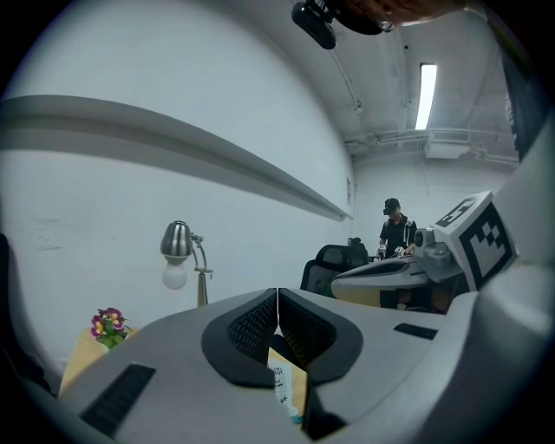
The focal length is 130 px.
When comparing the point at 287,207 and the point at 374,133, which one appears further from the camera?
the point at 374,133

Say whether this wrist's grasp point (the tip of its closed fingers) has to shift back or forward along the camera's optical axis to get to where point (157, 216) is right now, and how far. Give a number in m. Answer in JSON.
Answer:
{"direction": "forward", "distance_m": 0.328}

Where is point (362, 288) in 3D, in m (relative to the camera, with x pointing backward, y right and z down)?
(-0.106, 0.083, 0.063)

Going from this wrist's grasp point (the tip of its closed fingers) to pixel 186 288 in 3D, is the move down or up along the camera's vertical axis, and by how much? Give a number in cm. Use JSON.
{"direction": "down", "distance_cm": 26.0}

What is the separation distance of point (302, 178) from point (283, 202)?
0.257m

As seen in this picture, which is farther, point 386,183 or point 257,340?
point 386,183

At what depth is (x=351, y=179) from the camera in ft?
9.265

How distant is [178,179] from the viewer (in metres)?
0.495

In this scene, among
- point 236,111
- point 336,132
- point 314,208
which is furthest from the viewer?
point 336,132

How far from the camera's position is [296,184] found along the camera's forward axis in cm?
107.2

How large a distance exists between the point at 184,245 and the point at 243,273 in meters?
0.652

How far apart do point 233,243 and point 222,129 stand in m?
0.593

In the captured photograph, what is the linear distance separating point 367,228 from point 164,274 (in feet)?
11.732

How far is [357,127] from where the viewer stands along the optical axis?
6.570ft

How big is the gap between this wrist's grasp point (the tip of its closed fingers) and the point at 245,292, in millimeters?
833

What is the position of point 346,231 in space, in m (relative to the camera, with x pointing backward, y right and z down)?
(-2.812, 1.592, 0.165)

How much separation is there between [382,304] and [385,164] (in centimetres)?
398.2

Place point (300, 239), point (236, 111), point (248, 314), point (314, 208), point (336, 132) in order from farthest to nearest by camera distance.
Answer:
point (336, 132) → point (314, 208) → point (300, 239) → point (236, 111) → point (248, 314)

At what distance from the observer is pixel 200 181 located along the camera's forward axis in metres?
0.579

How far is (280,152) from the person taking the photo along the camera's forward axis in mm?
803

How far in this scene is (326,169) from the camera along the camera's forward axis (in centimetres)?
150.7

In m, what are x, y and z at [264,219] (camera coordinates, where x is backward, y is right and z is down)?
(-0.921, -0.096, -0.029)

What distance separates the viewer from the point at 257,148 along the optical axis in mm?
647

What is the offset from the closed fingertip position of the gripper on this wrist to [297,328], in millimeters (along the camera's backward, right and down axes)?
(33, 6, 20)

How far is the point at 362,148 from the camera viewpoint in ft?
8.411

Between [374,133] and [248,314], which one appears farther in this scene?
[374,133]

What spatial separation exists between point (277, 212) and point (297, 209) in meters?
0.319
